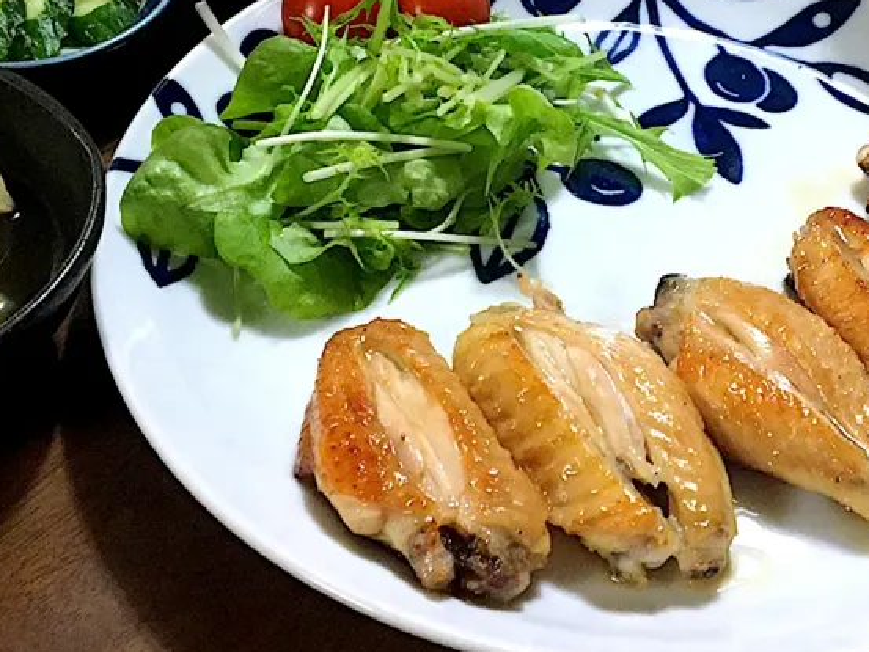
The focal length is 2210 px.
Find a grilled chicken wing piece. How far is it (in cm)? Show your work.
Pixel: (599, 437)
Edges: (486, 311), (722, 569)
Size in pixels = √((722 − 486)² + (569 − 311)²) = 350 px
Actual size ≈ 8.1 cm
Distance from the camera = focal length × actual size ÷ size in pixels = 2210 × 8.1 ÷ 350 = 51.1 cm
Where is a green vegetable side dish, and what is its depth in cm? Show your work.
Pixel: (381, 153)
Edges: (121, 214), (626, 82)
Size in pixels = √((626 − 121)² + (214 − 82)²) = 522 px
Actual size ≈ 13.7 cm
Distance from the camera = focal length × actual size ÷ size in pixels = 2210 × 13.7 ÷ 522 = 58.0 cm
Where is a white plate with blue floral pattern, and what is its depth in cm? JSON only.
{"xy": [604, 258], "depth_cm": 57.5}
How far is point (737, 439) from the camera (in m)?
0.52
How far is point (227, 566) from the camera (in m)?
0.50
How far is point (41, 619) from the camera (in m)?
0.49
